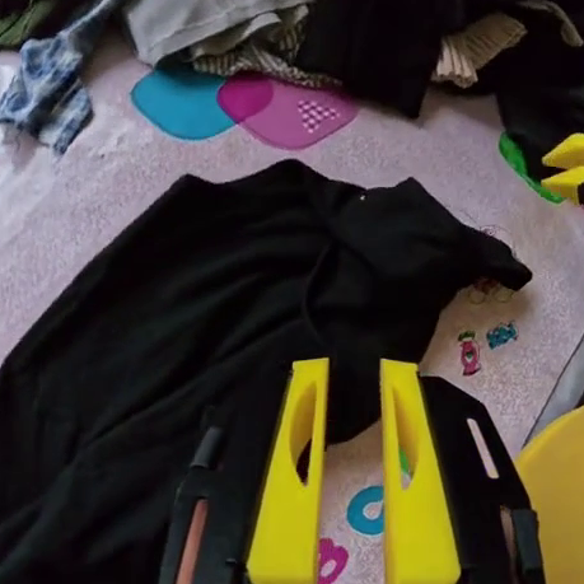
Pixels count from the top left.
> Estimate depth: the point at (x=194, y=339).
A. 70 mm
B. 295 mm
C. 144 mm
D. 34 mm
B
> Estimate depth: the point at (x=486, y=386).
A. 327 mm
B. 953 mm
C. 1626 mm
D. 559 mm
A
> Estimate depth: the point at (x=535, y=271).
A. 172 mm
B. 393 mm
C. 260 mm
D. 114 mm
B
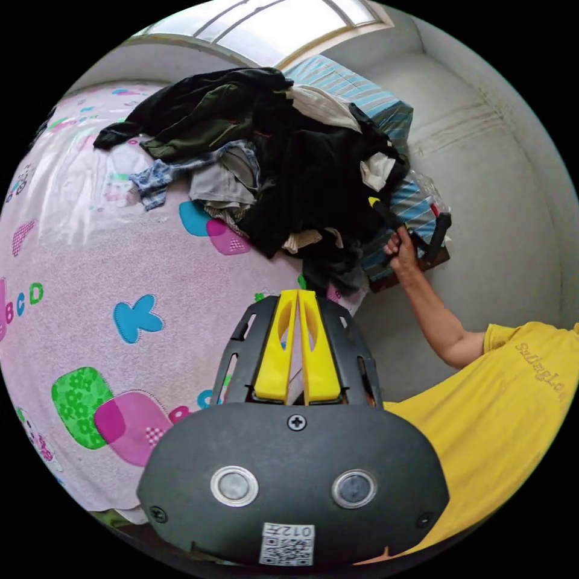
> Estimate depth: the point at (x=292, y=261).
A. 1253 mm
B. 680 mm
B
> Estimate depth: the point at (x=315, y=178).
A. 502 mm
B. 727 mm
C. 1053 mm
A
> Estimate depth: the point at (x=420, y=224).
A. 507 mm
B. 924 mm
B
